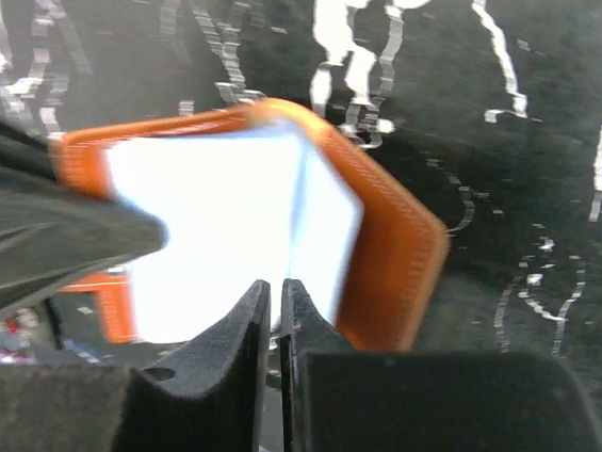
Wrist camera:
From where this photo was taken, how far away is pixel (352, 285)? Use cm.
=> The camera is 15.9 centimeters from pixel (352, 285).
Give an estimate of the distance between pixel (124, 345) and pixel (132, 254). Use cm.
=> approx 20.1 centimeters
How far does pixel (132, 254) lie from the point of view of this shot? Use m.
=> Its depth is about 0.156 meters.
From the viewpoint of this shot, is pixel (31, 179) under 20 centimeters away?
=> yes
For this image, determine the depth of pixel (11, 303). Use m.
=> About 0.149 meters.
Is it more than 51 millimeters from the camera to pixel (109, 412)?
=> no
